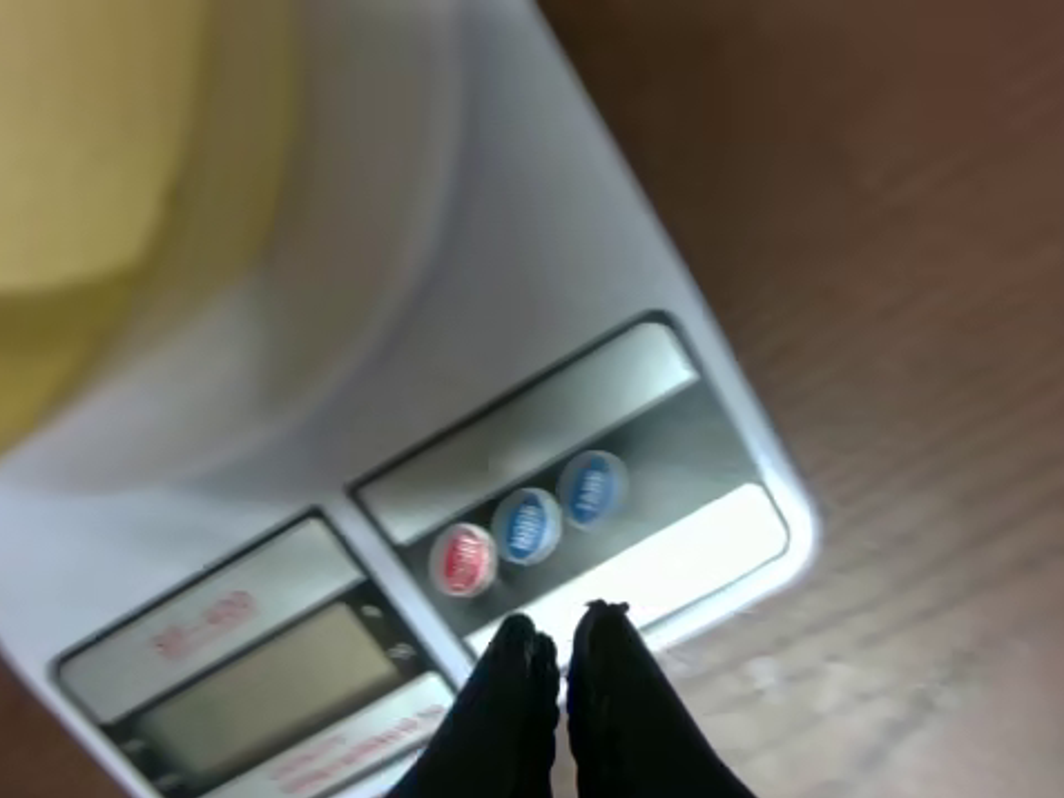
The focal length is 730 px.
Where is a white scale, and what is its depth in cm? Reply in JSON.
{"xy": [583, 266], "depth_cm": 12.5}
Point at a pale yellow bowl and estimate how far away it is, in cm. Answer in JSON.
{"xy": [1, 201], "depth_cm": 10.1}
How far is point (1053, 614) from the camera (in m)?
0.154
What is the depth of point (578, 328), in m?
0.127
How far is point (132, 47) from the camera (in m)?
0.097
